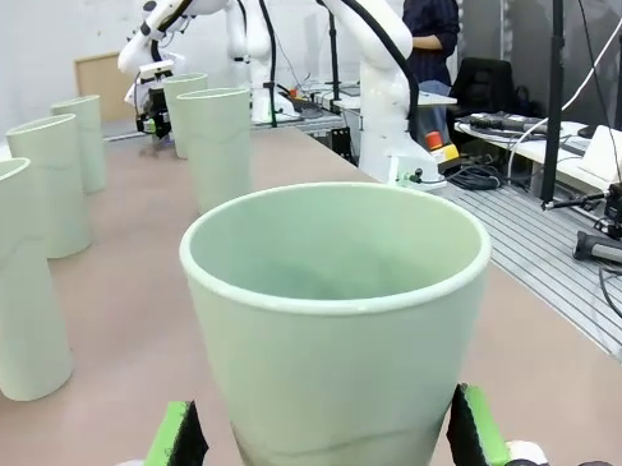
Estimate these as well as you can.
Measured from the camera, point (286,175) is 749 millimetres away.
The camera is separated from point (120,299) by 409 millimetres.
Seen from the camera, the end cups at (335,336) lies at a depth of 91 millimetres.
